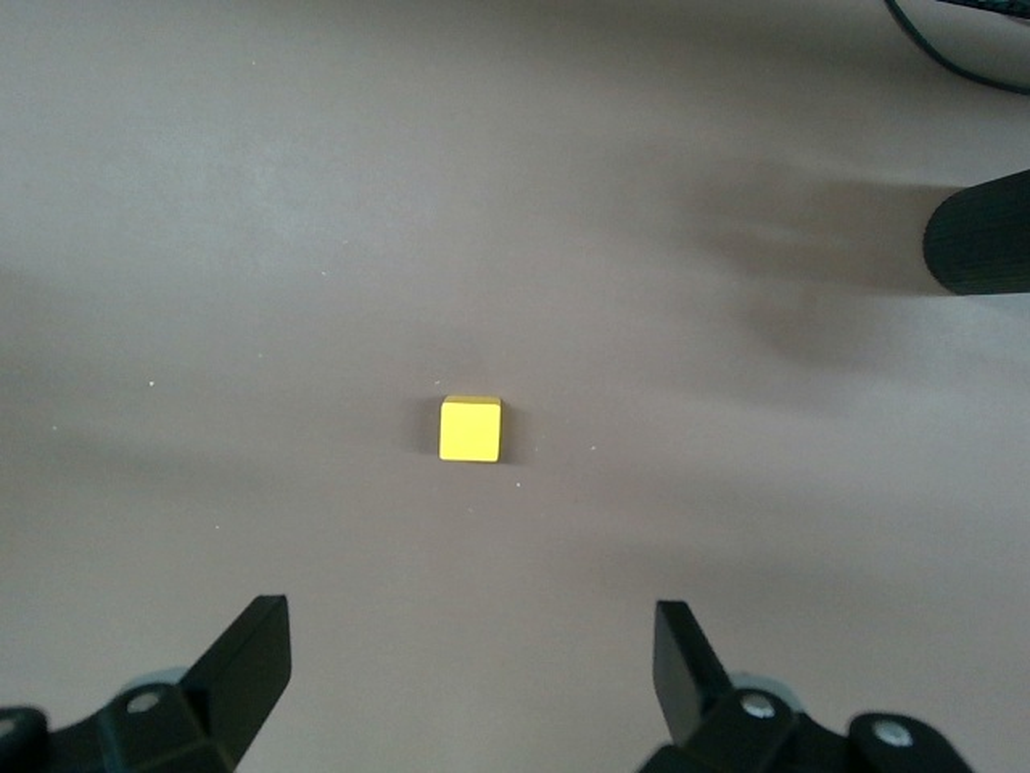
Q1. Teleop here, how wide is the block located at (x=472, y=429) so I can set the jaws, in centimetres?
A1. 5.3 cm.

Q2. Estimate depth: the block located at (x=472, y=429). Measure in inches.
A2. 20.7 in.

